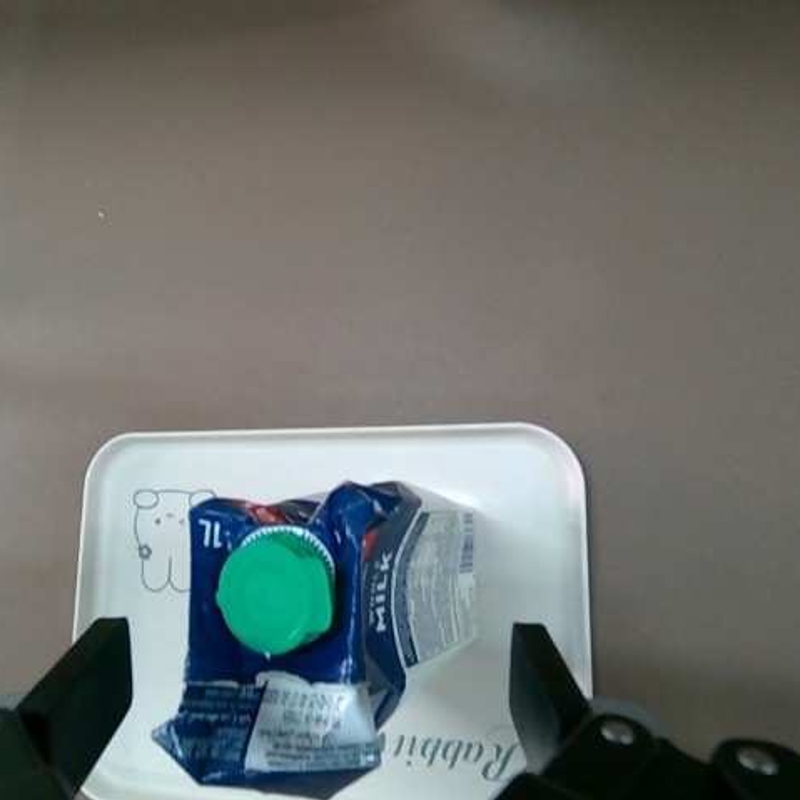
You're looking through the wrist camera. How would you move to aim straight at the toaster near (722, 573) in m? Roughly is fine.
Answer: I don't see any toaster in this image.
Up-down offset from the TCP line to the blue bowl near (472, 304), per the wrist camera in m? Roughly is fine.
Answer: This photo doesn't show any blue bowl.
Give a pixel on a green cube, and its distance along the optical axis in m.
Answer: There isn't a green cube in this view.
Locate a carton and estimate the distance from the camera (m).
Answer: (316, 668), 0.17 m
